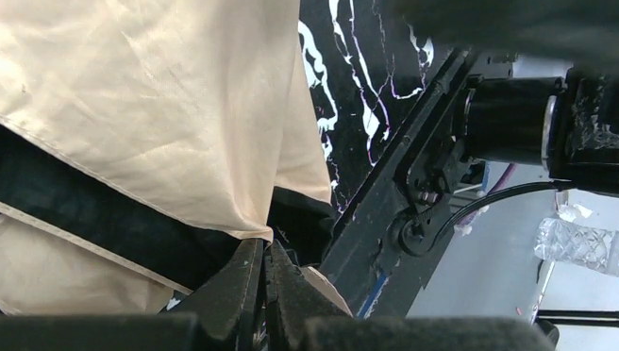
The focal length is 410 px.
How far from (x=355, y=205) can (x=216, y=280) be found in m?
0.154

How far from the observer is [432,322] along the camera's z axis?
0.035 meters

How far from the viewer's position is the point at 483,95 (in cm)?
31.2

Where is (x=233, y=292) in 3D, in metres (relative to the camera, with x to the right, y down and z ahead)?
(-0.017, 0.027, 0.091)

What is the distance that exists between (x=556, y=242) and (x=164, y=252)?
62.9cm

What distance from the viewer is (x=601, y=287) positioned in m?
1.957

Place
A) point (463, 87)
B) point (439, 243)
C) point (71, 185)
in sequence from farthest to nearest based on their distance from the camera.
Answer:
point (439, 243) > point (463, 87) > point (71, 185)

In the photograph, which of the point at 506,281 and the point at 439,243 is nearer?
the point at 439,243

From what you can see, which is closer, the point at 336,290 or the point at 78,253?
the point at 78,253

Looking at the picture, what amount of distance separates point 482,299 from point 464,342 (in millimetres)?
485

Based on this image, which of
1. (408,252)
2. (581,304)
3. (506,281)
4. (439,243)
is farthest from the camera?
(581,304)

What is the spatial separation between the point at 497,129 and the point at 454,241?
0.113 m

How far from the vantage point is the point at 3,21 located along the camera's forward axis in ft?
0.294

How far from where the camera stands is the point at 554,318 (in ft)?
6.282

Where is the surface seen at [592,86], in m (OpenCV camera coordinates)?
(0.167, -0.052, 0.261)

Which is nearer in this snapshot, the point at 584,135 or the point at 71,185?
the point at 71,185

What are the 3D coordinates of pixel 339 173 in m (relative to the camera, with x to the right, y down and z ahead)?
(0.016, -0.001, 0.226)

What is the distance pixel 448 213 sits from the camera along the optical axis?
0.331 metres

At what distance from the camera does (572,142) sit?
0.264 m

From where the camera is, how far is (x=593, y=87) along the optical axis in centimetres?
25.9

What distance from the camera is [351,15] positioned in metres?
0.217

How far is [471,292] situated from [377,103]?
0.277 meters

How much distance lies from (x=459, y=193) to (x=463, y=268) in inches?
3.69
